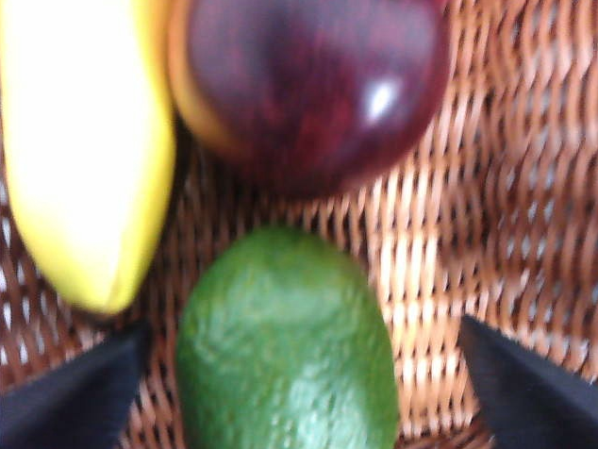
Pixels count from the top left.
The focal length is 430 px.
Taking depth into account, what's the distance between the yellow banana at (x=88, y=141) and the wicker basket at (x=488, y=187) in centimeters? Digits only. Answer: 12.1
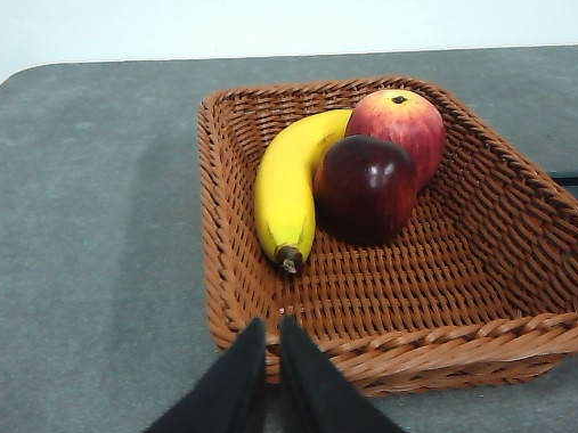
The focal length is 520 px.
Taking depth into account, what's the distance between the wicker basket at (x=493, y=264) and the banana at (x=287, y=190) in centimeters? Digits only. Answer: 12.6
